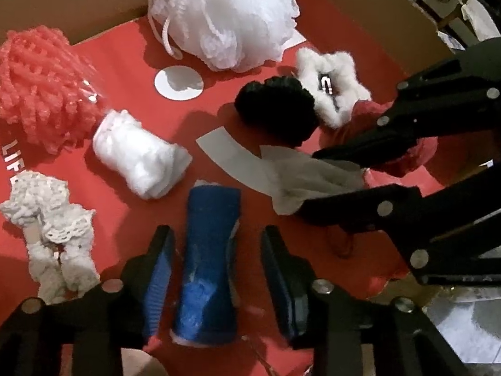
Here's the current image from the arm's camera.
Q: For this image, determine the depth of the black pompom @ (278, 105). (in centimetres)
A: approximately 14.5 centimetres
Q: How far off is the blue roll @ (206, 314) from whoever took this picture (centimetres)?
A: approximately 10.6 centimetres
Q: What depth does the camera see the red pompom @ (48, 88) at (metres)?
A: approximately 0.110 metres
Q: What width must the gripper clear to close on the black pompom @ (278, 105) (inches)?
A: approximately 1.9 inches
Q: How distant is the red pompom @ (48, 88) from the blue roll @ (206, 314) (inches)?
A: approximately 4.8 inches
